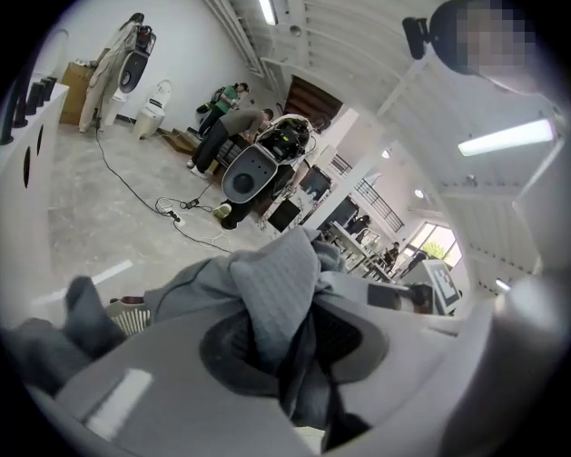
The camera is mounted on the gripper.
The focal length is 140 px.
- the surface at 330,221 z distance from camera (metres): 2.48
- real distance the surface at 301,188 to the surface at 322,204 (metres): 0.55
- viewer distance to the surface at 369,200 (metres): 7.54
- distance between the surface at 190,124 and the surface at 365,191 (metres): 8.75
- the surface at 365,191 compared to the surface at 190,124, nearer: surface at 190,124
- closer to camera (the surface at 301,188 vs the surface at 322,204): surface at 301,188
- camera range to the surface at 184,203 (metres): 1.12
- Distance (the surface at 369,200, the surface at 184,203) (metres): 9.00
